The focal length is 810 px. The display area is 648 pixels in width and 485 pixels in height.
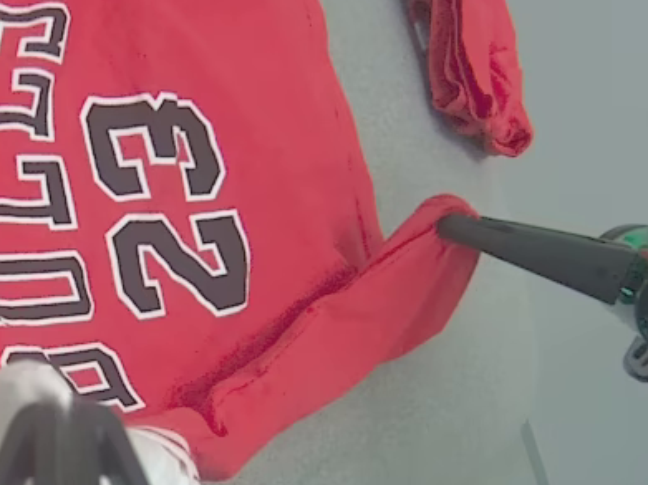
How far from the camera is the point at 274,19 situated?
409mm

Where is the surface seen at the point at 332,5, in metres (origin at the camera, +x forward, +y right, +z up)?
(0.560, 0.001, 0.147)

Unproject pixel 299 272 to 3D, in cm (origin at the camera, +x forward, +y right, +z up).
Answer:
(37.3, -1.1, -1.4)

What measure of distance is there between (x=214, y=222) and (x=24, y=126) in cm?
9.5

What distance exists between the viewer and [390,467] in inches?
17.50

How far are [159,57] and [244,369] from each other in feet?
0.417

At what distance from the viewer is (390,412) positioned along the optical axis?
463 millimetres

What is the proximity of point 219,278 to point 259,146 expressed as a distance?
7.2cm

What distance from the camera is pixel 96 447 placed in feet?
0.291

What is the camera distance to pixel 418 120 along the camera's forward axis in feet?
1.992

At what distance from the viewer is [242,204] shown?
34.8 cm

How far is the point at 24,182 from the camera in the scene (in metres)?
0.249

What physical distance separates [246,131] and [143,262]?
97 mm

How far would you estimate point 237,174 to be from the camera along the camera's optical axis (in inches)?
13.80

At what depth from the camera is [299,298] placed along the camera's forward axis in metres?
0.369

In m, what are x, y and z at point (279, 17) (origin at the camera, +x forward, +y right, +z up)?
(0.413, -0.023, 0.105)
